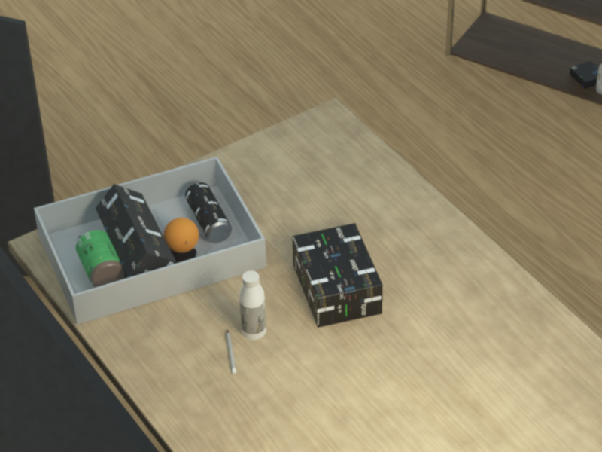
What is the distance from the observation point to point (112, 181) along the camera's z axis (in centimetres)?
461.4

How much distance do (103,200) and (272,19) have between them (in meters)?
2.097

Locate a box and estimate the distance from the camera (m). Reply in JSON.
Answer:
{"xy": [337, 275], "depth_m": 3.016}

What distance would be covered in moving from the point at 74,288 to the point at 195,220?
0.290 meters

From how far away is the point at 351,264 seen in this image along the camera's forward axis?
303.6 cm

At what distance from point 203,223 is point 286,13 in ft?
6.947

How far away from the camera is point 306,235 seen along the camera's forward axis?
10.155 ft

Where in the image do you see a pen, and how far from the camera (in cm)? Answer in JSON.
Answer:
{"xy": [230, 352], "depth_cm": 297.7}

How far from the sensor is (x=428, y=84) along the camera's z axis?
490.9cm

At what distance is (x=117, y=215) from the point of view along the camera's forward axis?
312.9cm

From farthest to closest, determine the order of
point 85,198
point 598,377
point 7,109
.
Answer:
1. point 7,109
2. point 85,198
3. point 598,377

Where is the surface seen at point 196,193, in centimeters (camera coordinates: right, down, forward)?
(-20.6, -6.3, 322.3)

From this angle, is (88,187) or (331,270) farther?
(88,187)

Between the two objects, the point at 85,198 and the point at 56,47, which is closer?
the point at 85,198

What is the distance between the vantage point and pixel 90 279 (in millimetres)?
3089

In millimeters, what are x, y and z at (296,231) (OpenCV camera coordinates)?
(-10, 11, 3218)

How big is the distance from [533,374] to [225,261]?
617 mm

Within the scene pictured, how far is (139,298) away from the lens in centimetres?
306.6

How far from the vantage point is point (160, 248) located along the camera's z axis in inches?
121.22
